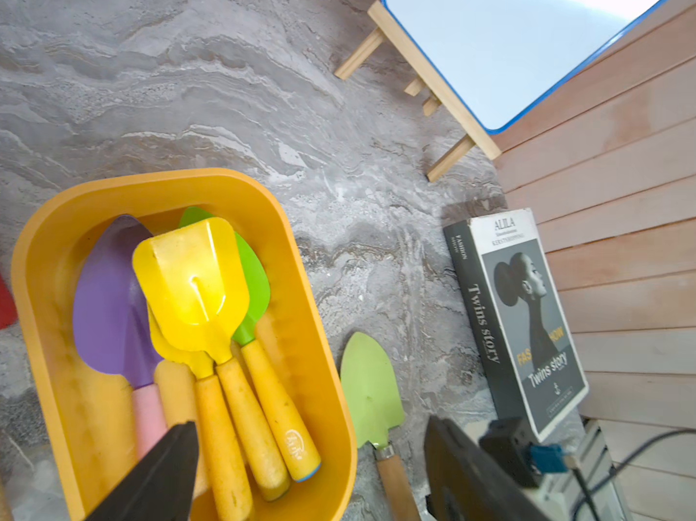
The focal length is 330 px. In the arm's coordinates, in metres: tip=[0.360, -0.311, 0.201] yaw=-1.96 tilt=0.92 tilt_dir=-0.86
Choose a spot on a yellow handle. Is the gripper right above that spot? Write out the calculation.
Yellow handle: at (289, 430)
Where the gripper would land: (187, 391)
Offset right in the picture: about 0.072 m
Offset up in the picture: about -0.027 m
Picture right, in the arm's axes = (cos(yaw), sin(yaw)) = (cos(-1.96), sin(-1.96)) = (-0.379, -0.925)
Picture up, in the arm's axes = (-sin(yaw), cos(yaw)) = (0.925, -0.379)
Move = offset right * picture right + offset up * picture up = 0.072 * (-0.379, -0.925) + (-0.027) * (0.925, -0.379) = (-0.052, -0.056) m
New position = tip + move = (0.360, -0.311) + (-0.052, -0.056) = (0.308, -0.367) m
Distance to move = sqrt((-0.052)^2 + (-0.056)^2) = 0.076 m
Lined up (within 0.02 m)? 0.076 >= 0.02, so no
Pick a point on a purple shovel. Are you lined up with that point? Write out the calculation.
Purple shovel: at (111, 310)
Where the gripper would land: (187, 391)
Offset right in the picture: about -0.056 m
Offset up in the picture: about 0.049 m
Picture right, in the arm's axes = (cos(yaw), sin(yaw)) = (cos(-1.96), sin(-1.96)) = (-0.379, -0.925)
Picture up, in the arm's axes = (-sin(yaw), cos(yaw)) = (0.925, -0.379)
Move = offset right * picture right + offset up * picture up = -0.056 * (-0.379, -0.925) + 0.049 * (0.925, -0.379) = (0.067, 0.033) m
New position = tip + move = (0.360, -0.311) + (0.067, 0.033) = (0.427, -0.278) m
Distance to move = sqrt(0.067^2 + 0.033^2) = 0.075 m
Lined up (within 0.02 m)? 0.075 >= 0.02, so no
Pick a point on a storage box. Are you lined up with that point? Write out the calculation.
Storage box: at (522, 337)
Where the gripper would land: (187, 391)
Offset right in the picture: about 0.409 m
Offset up in the picture: about 0.048 m
Picture right, in the arm's axes = (cos(yaw), sin(yaw)) = (cos(-1.96), sin(-1.96)) = (-0.379, -0.925)
Picture up, in the arm's axes = (-sin(yaw), cos(yaw)) = (0.925, -0.379)
Move = offset right * picture right + offset up * picture up = 0.409 * (-0.379, -0.925) + 0.048 * (0.925, -0.379) = (-0.111, -0.397) m
New position = tip + move = (0.360, -0.311) + (-0.111, -0.397) = (0.249, -0.708) m
Distance to move = sqrt((-0.111)^2 + (-0.397)^2) = 0.412 m
Lined up (within 0.02 m)? 0.412 >= 0.02, so no
